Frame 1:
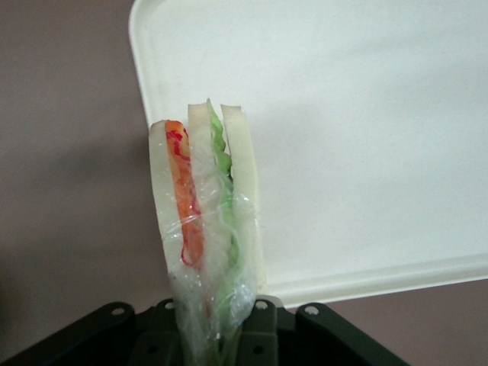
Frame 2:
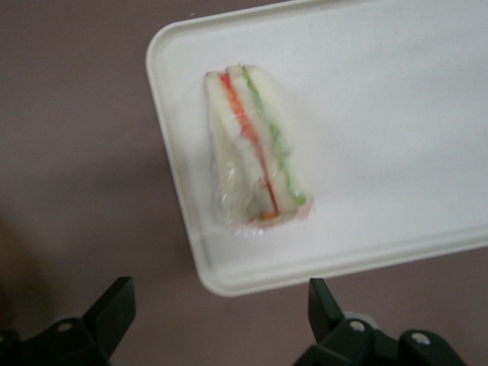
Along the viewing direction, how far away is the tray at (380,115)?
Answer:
28.6 centimetres
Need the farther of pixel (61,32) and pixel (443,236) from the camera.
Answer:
pixel (443,236)
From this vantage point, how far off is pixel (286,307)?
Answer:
33.4 centimetres
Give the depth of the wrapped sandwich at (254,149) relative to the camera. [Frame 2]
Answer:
27.3 centimetres
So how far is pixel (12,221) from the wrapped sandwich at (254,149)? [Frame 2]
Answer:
25.2 centimetres
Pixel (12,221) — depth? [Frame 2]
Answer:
29.3 centimetres
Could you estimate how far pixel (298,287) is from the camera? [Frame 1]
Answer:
27.4 centimetres
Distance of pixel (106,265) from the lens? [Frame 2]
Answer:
31.0 centimetres
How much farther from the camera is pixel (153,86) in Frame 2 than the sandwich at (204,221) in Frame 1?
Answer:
15.8 centimetres
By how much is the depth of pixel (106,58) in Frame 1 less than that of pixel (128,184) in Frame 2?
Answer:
7.5 centimetres
